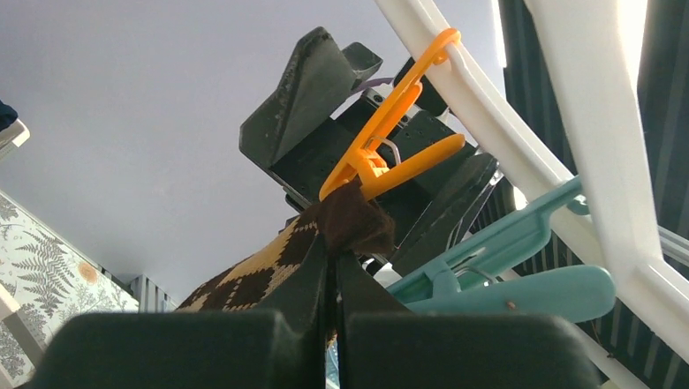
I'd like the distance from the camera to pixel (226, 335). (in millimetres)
Close to 33 mm.
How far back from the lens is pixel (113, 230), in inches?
Roughly 29.2 in.
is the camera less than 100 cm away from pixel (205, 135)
yes
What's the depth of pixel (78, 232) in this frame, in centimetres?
The camera is 70.2 cm from pixel (78, 232).
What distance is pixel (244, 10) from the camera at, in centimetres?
Somewhere near 65.4 cm.
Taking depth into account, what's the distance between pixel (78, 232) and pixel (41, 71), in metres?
Around 0.292 m, point to point.
